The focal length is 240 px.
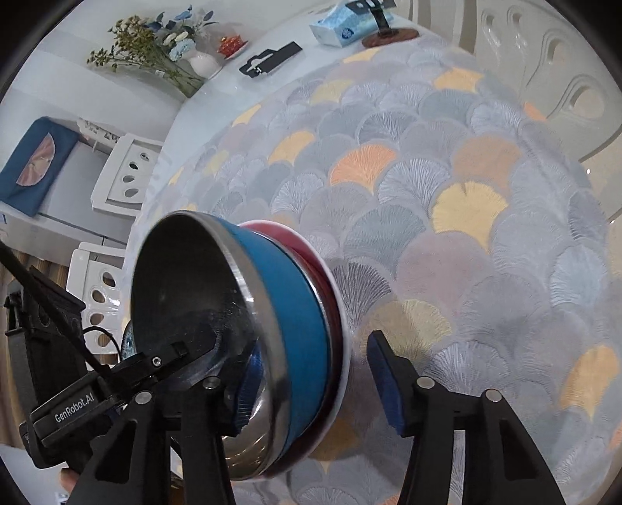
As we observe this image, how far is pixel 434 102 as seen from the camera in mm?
148

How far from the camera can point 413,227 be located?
143 millimetres

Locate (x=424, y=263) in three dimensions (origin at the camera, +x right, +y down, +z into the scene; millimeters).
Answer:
(69, -7, 135)

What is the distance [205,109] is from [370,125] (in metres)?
0.546

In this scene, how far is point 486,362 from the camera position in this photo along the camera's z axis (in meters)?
0.102

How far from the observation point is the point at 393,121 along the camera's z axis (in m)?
0.167

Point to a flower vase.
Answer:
(202,62)

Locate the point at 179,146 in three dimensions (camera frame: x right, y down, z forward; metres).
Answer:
(-0.341, -0.332, 0.479)

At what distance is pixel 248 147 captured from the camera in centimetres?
26.8

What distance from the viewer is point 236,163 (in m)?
0.272

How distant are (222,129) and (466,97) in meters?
0.358

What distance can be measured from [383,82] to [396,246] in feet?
0.620

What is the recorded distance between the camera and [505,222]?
111mm

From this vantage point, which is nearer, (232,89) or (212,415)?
(212,415)

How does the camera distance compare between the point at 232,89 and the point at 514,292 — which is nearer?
the point at 514,292

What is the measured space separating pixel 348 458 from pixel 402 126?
0.258 metres

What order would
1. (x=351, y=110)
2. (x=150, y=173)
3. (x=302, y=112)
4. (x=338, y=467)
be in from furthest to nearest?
(x=150, y=173) → (x=302, y=112) → (x=351, y=110) → (x=338, y=467)

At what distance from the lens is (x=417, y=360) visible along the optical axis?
125 mm
